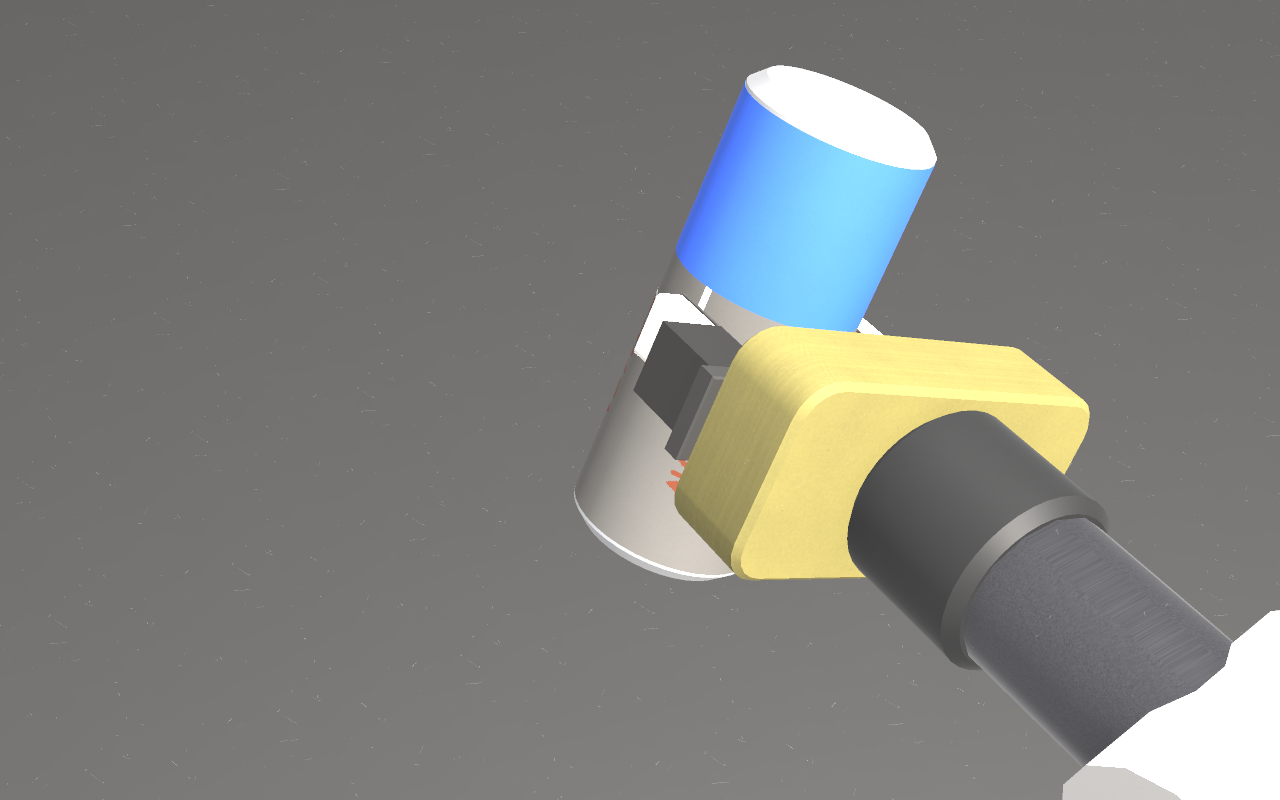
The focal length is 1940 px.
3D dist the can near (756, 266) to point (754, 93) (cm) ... 4.3
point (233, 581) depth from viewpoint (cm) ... 163.6
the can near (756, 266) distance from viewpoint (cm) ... 48.8
